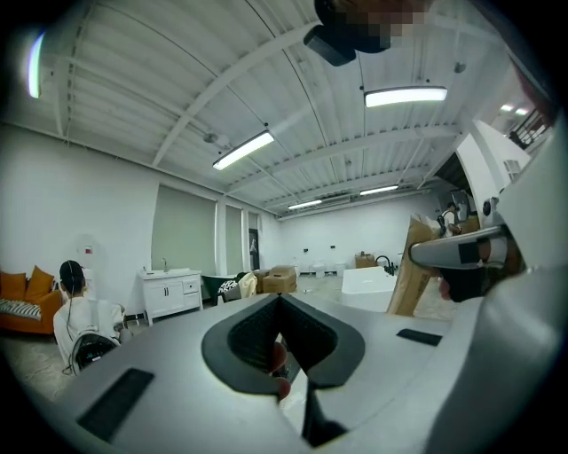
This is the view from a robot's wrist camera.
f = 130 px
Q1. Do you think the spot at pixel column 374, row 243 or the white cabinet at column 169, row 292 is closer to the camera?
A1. the white cabinet at column 169, row 292

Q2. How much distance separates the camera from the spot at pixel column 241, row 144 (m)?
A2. approx. 1.697 meters

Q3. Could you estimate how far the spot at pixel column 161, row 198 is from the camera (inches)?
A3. approx. 83.8 inches

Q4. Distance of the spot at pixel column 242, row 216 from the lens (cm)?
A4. approx. 427.2 centimeters

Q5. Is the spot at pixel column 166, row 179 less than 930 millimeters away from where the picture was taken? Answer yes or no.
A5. no

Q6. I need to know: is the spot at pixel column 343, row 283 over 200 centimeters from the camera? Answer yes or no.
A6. no

